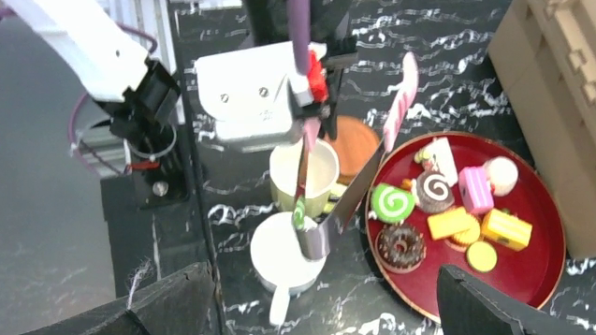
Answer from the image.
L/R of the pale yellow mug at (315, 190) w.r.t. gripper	Left
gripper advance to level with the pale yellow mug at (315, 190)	254 millimetres
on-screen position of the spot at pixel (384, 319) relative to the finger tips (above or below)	Below
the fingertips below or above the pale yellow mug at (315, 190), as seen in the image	Below
